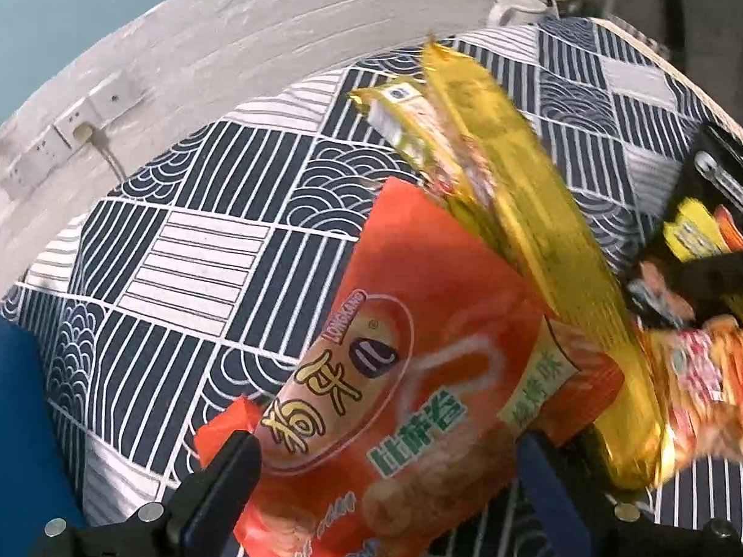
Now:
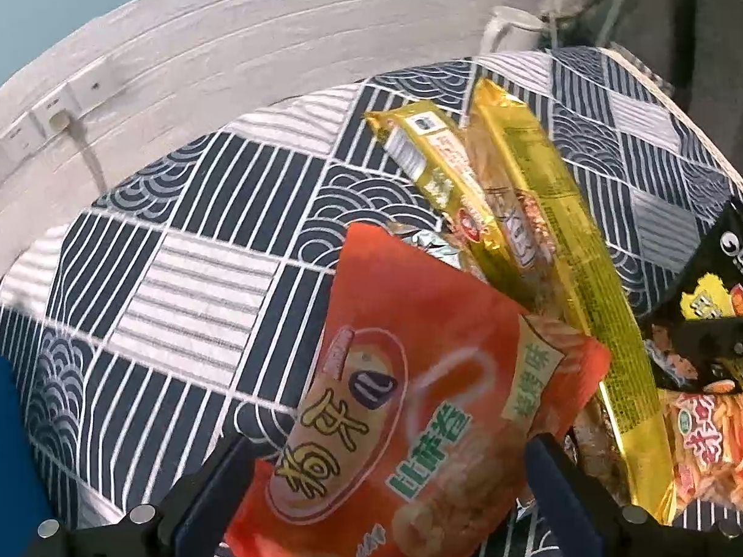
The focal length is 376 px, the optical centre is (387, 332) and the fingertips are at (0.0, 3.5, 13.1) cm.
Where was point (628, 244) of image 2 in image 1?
[621, 196]
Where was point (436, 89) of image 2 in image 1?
[417, 66]
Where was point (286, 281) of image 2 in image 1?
[274, 242]
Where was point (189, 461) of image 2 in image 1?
[179, 402]
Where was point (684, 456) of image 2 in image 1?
[679, 398]
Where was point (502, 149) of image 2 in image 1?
[445, 99]
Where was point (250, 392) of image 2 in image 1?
[237, 340]
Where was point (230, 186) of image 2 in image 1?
[227, 167]
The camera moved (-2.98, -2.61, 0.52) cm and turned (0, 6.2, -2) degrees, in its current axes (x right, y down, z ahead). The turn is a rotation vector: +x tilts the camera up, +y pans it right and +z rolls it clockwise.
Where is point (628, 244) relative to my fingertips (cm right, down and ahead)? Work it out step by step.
In image 1: (621, 196)
Lens distortion: noticeable, but triangulation still works here
Without the rotation = (621, 196) rotated by (0, -6.2, 2) degrees = (572, 211)
Disparity in x = 572 - 628 = -56 px
Pixels from centre = 572 - 387 = 185 px
Depth = (focal length × move right - pixels from centre × move ahead) / disparity = (376 × (-2.98) - 185 × 0.52) / (-56) = (-1120.48 - 96.2) / (-56) = -1216.68 / (-56) = 21.7 cm
Right of the camera ≈ 16.7 cm
Down from the camera ≈ -6.2 cm
Offset = (right, down, depth) - fingertips = (16.7, -6.2, 21.7) - (0.0, 3.5, 13.1) = (16.7, -9.7, 8.6) cm
Would the fingertips close on that exact spot? no
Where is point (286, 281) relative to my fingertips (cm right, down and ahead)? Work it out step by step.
In image 1: (274, 242)
Lens distortion: small
Without the rotation = (274, 242) rotated by (0, -6.2, 2) degrees = (231, 234)
Disparity in x = 231 - 286 = -55 px
Pixels from centre = 231 - 387 = -156 px
Depth = (focal length × move right - pixels from centre × move ahead) / disparity = (376 × (-2.98) - (-156) × 0.52) / (-55) = (-1120.48 - (-81.12)) / (-55) = -1039.36 / (-55) = 18.9 cm
Right of the camera ≈ -5.3 cm
Down from the camera ≈ -2.7 cm
Offset = (right, down, depth) - fingertips = (-5.3, -2.7, 18.9) - (0.0, 3.5, 13.1) = (-5.3, -6.2, 5.8) cm
Would the fingertips close on that exact spot? no
